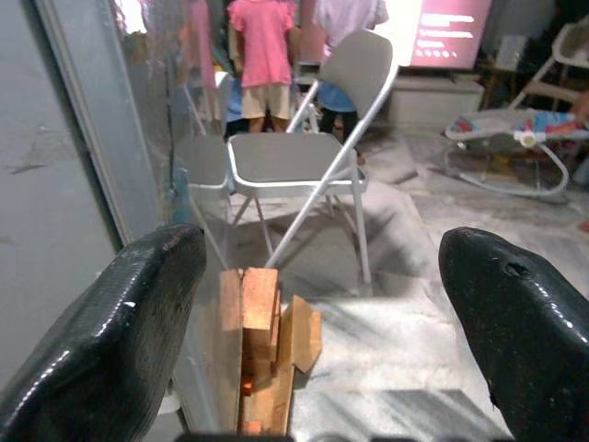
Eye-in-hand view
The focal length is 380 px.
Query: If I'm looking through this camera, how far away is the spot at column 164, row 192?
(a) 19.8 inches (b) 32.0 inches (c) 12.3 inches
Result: c
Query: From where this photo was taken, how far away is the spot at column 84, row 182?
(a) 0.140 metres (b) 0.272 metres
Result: b
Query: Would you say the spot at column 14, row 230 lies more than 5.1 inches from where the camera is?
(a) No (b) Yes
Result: b
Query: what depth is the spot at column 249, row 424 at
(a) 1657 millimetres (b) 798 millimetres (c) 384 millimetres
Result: b
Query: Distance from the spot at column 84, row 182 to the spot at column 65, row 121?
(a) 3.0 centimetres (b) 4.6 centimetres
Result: b
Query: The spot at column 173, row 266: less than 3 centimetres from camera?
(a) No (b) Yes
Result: a
